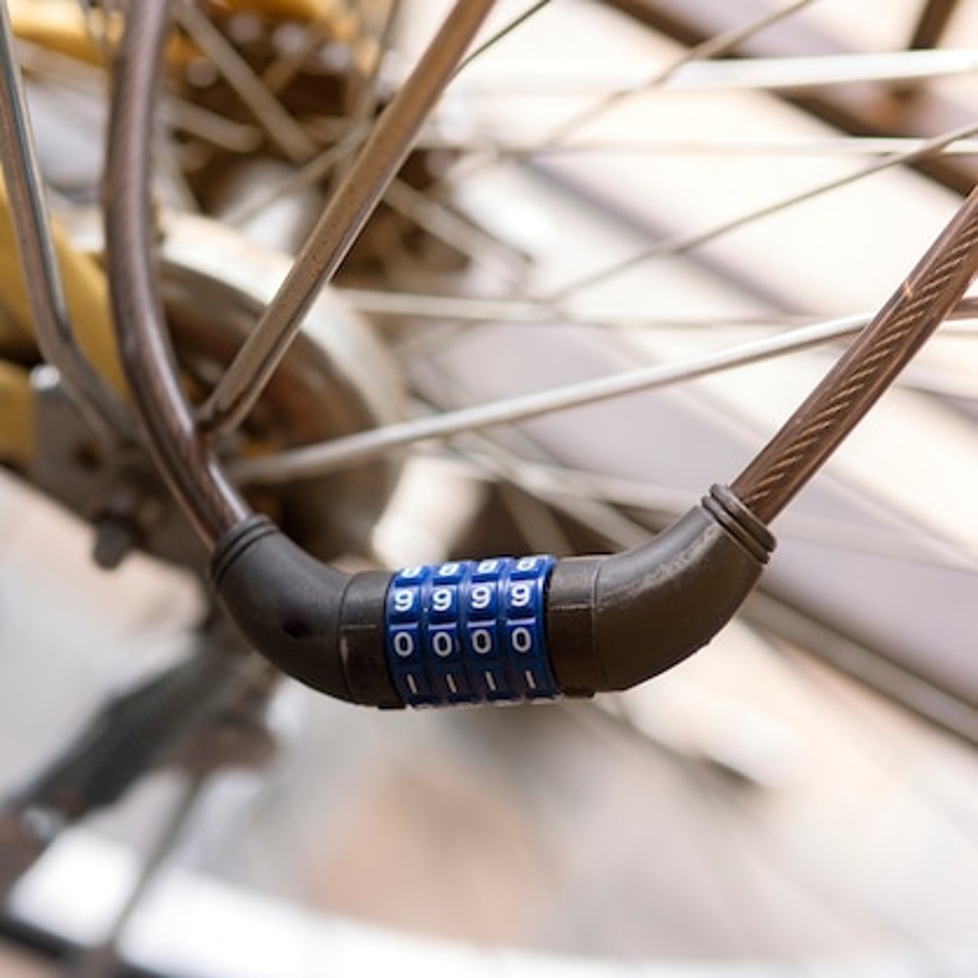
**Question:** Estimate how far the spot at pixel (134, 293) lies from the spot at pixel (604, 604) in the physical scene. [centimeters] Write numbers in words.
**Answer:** Eleven centimetres.

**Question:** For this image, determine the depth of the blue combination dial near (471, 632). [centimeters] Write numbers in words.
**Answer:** Forty-nine centimetres.

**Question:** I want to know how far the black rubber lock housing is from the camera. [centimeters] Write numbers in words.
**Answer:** Forty-eight centimetres.

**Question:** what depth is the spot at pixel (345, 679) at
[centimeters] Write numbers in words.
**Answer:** Fifty centimetres.

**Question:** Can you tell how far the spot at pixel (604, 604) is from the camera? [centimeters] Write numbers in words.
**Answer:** Forty-eight centimetres.

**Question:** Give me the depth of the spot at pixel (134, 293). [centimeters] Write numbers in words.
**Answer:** Fifty-four centimetres.

